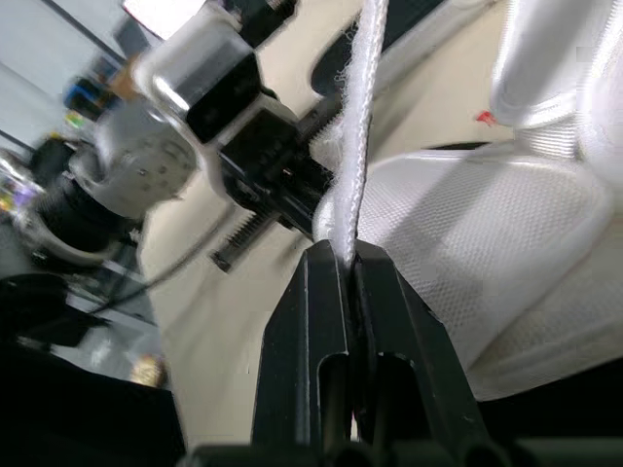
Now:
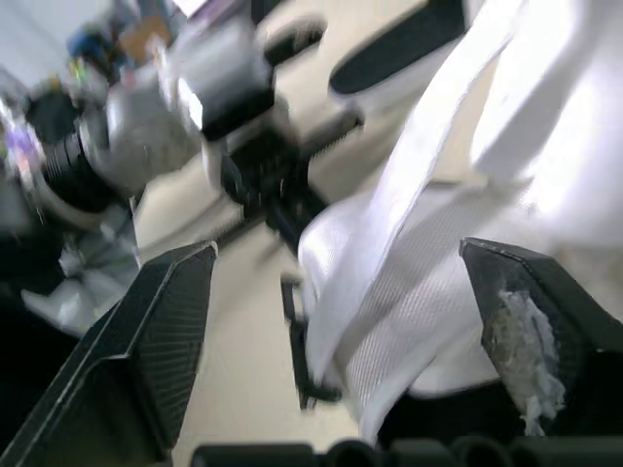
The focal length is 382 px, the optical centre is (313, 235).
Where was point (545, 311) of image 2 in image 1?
on the gripper
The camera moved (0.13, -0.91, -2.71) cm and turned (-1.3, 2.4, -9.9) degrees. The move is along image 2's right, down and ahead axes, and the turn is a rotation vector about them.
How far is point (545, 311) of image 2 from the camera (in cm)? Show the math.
Same point in image 1: it moves with the camera, so can't triangulate
Depth ~ 6.8 cm
